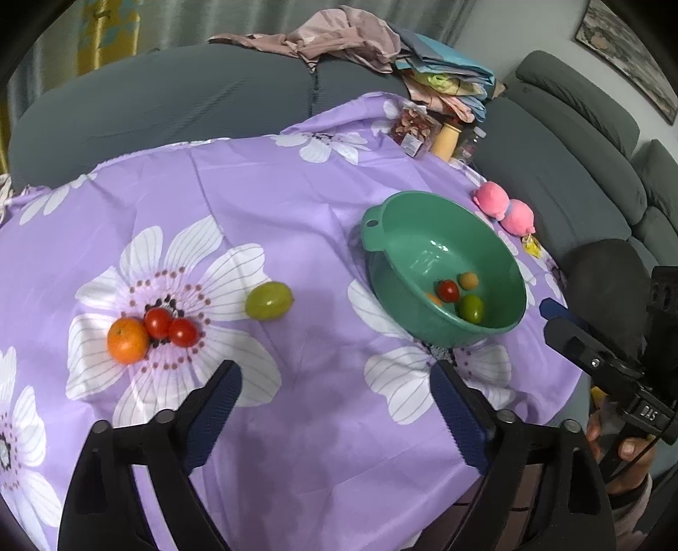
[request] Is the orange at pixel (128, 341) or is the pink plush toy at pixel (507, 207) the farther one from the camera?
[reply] the pink plush toy
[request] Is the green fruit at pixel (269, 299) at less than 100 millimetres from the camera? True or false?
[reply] false
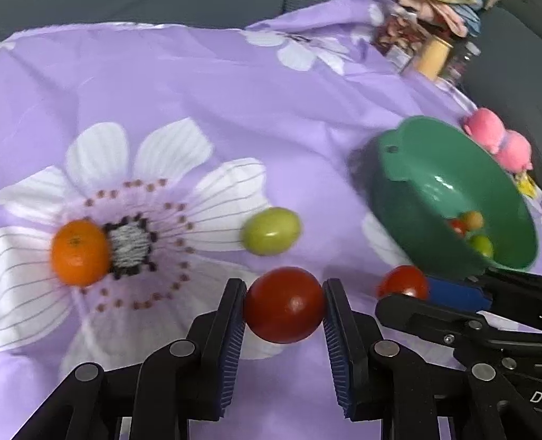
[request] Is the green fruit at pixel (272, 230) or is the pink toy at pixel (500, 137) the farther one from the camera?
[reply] the pink toy
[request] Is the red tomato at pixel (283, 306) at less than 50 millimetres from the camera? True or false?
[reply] false
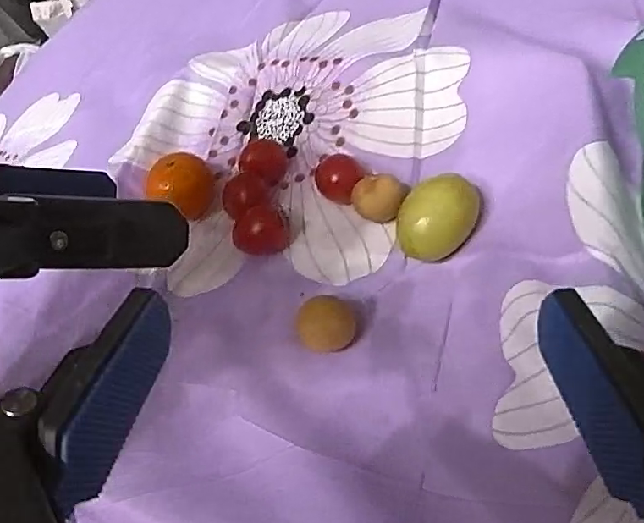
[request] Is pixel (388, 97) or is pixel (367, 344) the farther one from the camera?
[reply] pixel (388, 97)
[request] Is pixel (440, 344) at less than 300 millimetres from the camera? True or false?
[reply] true
